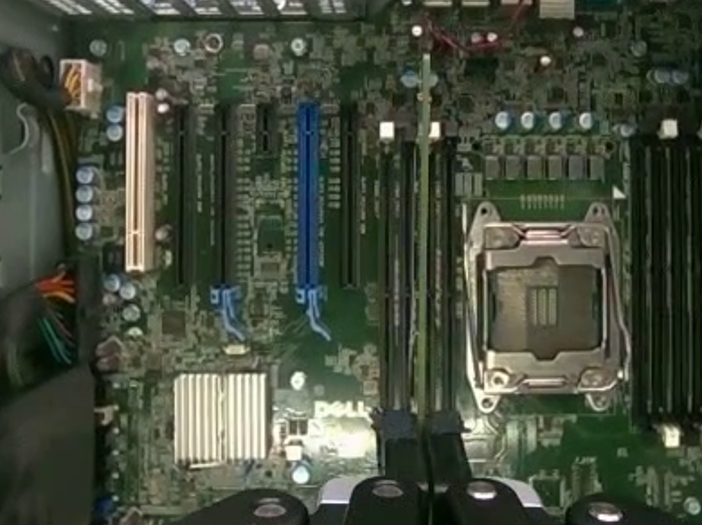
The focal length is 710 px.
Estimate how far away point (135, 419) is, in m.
0.349
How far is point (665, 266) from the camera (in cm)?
35.2
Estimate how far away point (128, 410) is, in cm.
34.9
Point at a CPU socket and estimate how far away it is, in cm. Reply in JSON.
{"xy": [548, 331], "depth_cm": 35.0}
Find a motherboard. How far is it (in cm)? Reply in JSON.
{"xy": [440, 202], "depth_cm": 35.2}
